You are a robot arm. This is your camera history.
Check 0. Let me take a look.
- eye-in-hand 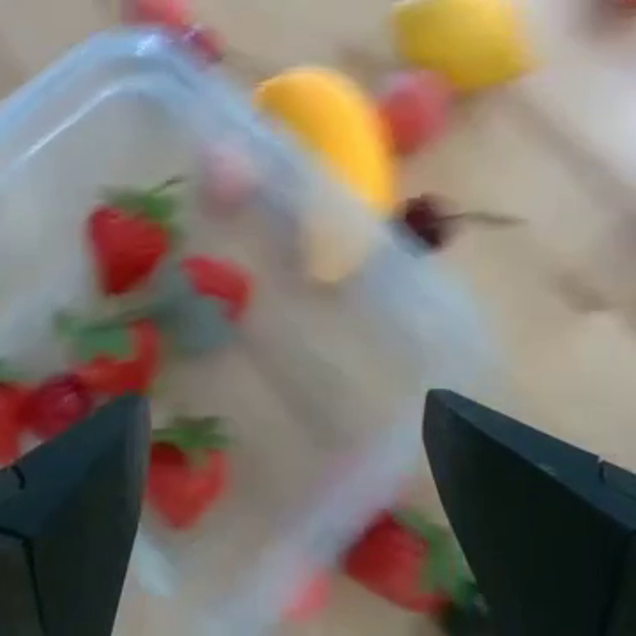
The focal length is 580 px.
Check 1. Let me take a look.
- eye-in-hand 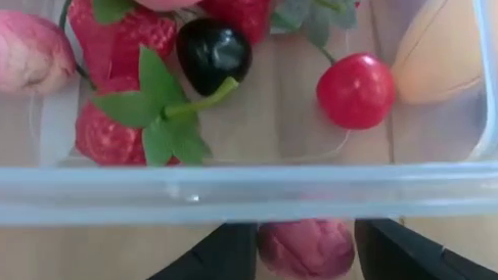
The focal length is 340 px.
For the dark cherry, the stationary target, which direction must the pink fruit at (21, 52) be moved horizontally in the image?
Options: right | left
right
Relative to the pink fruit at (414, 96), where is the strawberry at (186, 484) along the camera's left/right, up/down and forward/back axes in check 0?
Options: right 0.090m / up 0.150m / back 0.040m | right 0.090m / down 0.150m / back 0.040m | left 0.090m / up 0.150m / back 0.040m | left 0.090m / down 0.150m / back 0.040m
left 0.090m / down 0.150m / back 0.040m
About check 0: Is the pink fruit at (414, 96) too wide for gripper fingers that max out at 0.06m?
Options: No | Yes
No
